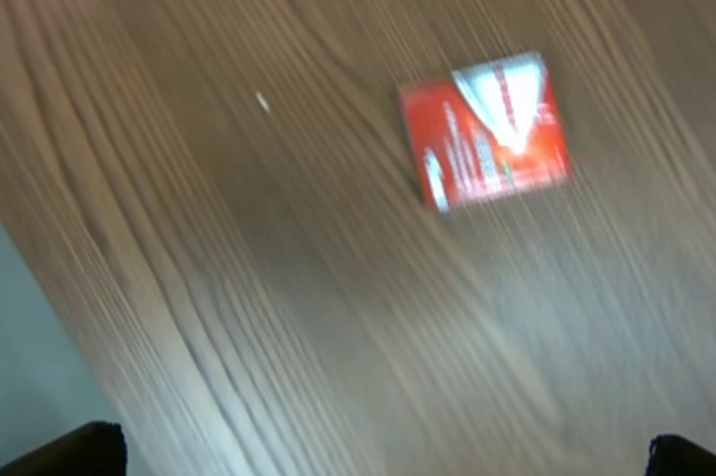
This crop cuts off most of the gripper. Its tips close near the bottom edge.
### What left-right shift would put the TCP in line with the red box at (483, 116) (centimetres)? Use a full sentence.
Seen from the wrist camera, the red box at (483, 116) is offset from the fingertips by 6.0 centimetres to the right.

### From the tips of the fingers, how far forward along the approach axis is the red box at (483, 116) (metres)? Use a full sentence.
Only counting the approach direction, the red box at (483, 116) is forward of the fingertip plane by 0.254 metres.

